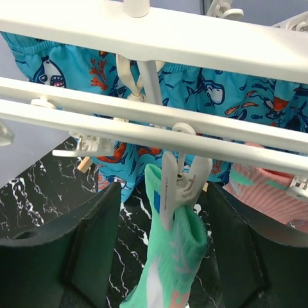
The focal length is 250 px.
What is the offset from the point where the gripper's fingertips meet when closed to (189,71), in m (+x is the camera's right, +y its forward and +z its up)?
(0.032, 0.117, 0.109)

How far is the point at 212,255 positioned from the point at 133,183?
8.59 inches

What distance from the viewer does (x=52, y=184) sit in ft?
2.139

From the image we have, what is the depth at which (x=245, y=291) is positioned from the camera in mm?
77

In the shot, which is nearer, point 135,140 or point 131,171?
point 135,140

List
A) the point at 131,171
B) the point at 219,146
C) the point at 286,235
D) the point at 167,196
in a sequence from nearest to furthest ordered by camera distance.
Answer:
1. the point at 286,235
2. the point at 219,146
3. the point at 167,196
4. the point at 131,171

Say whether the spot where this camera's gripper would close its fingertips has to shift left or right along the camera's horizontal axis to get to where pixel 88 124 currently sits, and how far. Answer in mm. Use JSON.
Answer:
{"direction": "left", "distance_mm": 34}

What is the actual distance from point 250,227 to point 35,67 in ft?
0.874

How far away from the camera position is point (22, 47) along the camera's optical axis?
24.4cm

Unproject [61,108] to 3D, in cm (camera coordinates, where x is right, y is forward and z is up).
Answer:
(-4.6, 12.7, 2.2)

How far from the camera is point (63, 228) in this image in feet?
0.273

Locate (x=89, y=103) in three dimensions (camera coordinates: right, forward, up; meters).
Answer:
(-0.029, 0.116, 0.023)

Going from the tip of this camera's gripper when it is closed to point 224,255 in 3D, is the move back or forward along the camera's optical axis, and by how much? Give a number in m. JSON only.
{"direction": "back", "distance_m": 0.042}

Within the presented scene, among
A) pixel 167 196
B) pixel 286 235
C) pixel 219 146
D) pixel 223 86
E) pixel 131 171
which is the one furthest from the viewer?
pixel 131 171

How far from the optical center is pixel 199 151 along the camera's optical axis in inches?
4.25

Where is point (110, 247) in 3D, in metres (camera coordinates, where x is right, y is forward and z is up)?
(-0.021, 0.122, -0.045)

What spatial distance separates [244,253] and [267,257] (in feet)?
0.059

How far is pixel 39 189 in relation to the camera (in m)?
0.656

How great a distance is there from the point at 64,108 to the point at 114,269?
501mm

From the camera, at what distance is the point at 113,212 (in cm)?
13.3

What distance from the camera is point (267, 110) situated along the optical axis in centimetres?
30.0

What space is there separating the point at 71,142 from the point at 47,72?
429mm

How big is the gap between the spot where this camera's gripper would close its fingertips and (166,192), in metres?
0.017

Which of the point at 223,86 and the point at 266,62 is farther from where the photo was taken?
the point at 223,86

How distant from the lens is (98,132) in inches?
4.43

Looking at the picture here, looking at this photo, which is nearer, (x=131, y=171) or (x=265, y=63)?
(x=265, y=63)

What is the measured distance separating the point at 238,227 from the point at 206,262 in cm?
47.0
